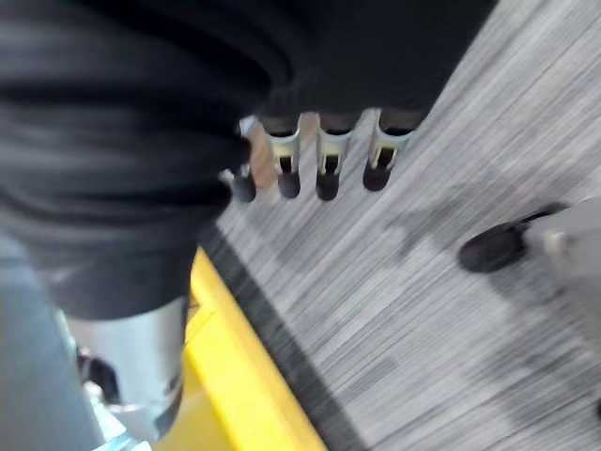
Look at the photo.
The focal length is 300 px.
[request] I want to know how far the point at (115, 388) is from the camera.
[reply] About 10.1 cm from the camera.
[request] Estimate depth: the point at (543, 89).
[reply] Around 49.4 cm.
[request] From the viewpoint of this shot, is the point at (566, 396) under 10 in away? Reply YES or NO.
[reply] NO.
